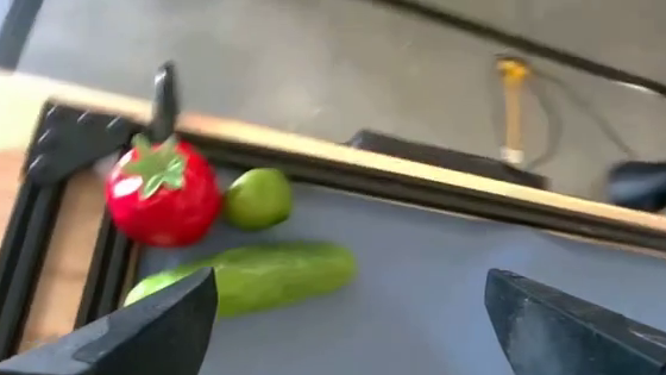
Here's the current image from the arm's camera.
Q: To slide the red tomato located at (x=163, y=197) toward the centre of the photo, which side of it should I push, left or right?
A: Left.
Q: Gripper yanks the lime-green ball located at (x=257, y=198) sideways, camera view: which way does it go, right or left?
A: Right.
